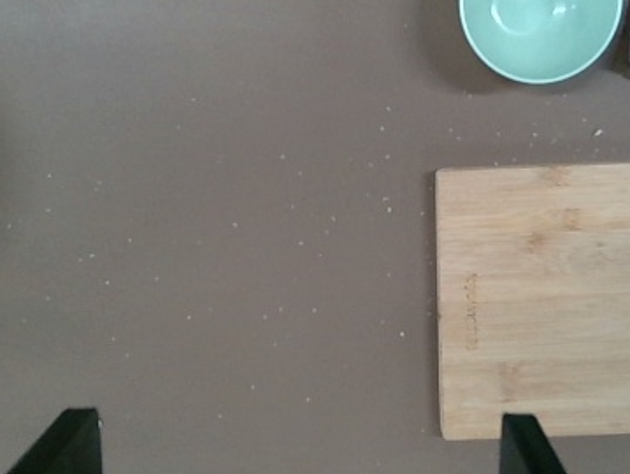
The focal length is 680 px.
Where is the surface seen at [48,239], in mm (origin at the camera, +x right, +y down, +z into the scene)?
(-229, 1, 598)

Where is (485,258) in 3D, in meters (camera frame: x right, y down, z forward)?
(0.142, 0.018, 0.564)

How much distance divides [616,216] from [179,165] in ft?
1.20

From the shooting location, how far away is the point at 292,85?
0.56m

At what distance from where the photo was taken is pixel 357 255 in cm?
58.5

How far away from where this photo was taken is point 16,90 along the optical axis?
57.0 centimetres

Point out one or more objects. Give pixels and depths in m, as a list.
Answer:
- cutting board (576, 304): 0.568 m

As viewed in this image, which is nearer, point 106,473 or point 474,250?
point 474,250

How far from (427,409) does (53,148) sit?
1.297 ft

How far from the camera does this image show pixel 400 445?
0.62 metres

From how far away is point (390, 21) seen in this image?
0.54 m

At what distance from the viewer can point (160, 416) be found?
63.1cm

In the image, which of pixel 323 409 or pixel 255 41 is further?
pixel 323 409

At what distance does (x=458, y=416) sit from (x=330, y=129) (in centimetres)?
27.3

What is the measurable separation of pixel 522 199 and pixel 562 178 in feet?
0.12

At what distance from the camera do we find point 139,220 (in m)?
0.59

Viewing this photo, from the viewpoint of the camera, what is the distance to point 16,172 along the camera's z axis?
587 mm

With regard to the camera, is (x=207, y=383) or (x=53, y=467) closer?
(x=53, y=467)
